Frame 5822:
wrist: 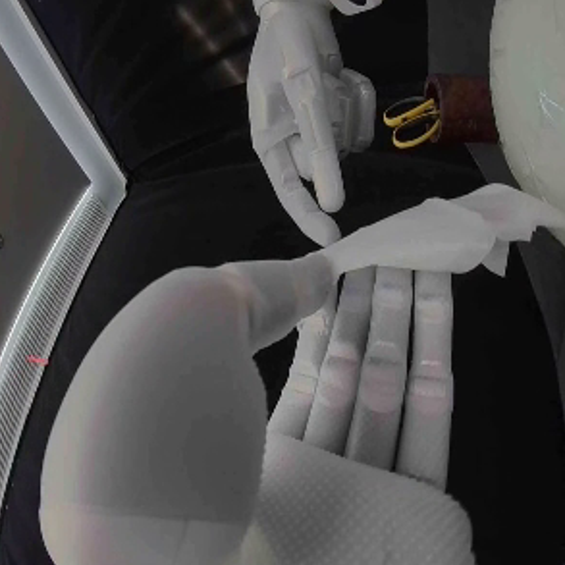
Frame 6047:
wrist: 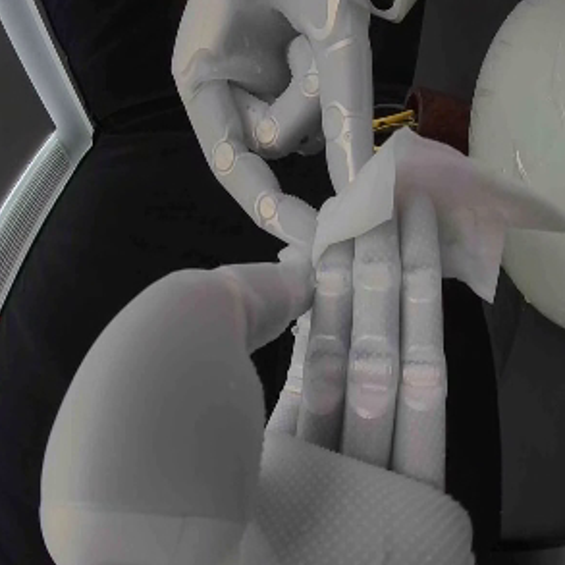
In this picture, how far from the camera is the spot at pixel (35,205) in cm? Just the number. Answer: 93.9
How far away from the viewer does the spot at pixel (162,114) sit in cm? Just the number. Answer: 114.8
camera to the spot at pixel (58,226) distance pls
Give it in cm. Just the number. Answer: 95.9
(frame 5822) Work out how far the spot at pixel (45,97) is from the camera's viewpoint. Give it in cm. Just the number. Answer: 88.0
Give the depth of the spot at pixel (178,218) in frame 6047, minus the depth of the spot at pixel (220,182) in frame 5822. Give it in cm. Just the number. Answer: -26.4
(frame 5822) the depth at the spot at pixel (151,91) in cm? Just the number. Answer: 108.4
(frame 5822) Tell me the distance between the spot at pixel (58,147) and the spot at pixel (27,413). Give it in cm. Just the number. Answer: 111.9
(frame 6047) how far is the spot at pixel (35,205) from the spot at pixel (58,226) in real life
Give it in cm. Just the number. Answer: 20.8
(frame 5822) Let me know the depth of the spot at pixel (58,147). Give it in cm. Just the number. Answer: 99.3
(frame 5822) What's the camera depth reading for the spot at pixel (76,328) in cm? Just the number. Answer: 98.7
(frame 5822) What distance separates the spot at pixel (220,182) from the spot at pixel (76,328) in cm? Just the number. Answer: 88.7
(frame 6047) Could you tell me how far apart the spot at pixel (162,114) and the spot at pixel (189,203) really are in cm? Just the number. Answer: 59.8
